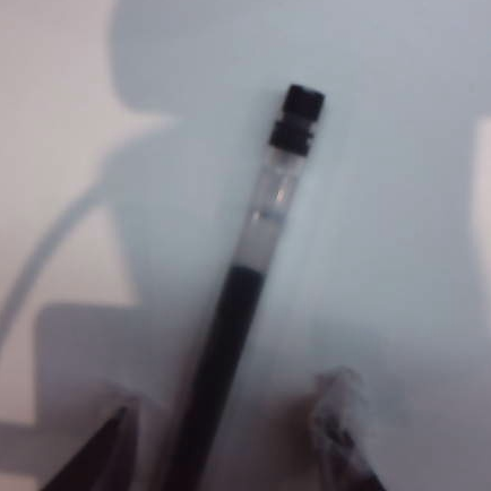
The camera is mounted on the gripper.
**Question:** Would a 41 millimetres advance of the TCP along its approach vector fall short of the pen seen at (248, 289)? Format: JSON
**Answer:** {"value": false}

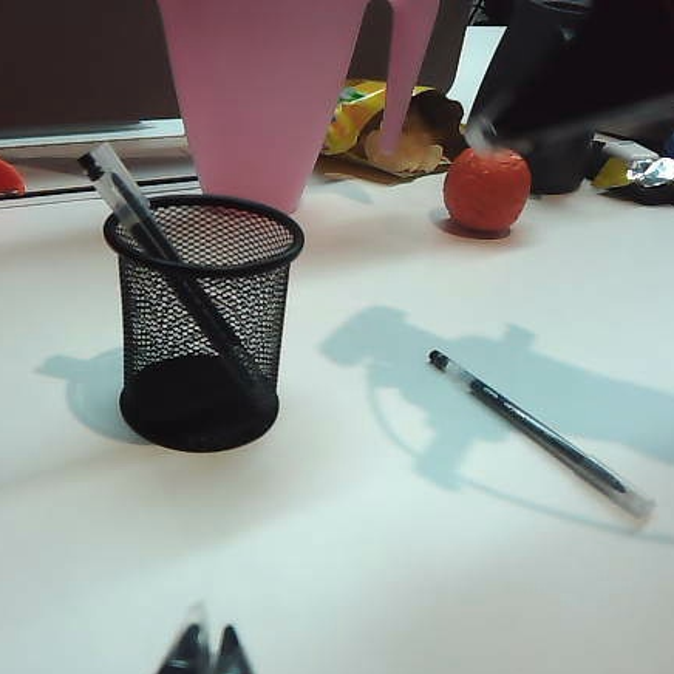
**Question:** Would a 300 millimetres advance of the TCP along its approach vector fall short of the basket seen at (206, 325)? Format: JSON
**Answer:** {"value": false}

